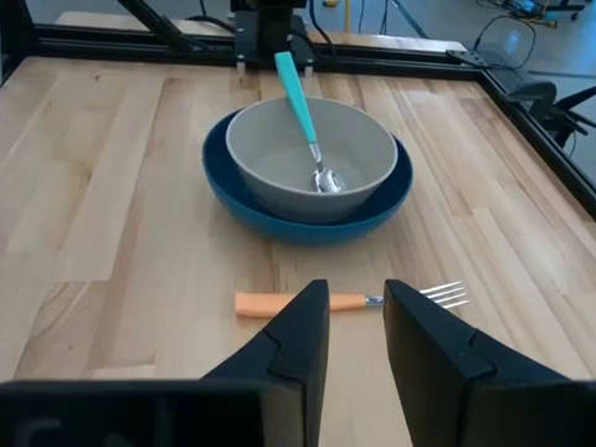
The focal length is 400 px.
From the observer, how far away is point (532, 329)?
343mm

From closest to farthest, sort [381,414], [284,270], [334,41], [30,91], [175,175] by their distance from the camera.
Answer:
[381,414] → [284,270] → [175,175] → [30,91] → [334,41]

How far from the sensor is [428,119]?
592mm

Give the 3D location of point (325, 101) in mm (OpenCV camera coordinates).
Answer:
(32, -136, 448)

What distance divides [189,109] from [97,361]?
0.358 m

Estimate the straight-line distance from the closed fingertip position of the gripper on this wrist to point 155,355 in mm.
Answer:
246

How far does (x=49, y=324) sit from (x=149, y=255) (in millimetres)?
92

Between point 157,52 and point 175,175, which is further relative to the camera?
point 157,52

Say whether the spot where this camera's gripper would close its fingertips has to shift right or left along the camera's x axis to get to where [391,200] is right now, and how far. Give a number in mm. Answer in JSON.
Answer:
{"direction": "right", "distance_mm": 76}

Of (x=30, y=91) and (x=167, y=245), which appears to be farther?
(x=30, y=91)

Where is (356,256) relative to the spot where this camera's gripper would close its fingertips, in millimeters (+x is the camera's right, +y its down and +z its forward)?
(40, 13, 282)

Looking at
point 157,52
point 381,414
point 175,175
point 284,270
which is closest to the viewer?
point 381,414

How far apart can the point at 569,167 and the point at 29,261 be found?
0.621m

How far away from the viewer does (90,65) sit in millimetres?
614

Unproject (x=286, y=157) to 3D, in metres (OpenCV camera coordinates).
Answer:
(-0.013, -0.078, 0.474)

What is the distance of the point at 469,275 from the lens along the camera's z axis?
38.4 centimetres

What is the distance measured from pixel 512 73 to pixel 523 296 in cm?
49.6

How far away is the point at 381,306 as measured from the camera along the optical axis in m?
0.350

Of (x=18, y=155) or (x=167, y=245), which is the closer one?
(x=167, y=245)

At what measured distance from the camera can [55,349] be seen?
304mm

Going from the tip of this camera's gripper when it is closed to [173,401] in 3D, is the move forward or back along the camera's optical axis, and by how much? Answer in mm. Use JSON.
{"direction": "back", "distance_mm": 73}

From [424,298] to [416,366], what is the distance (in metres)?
0.016

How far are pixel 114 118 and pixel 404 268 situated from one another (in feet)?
1.316

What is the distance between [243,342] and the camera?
318 mm

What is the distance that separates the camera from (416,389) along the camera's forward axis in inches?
3.16

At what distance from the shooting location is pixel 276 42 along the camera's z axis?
635mm

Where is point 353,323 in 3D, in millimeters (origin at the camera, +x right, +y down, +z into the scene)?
(47, 85, 336)
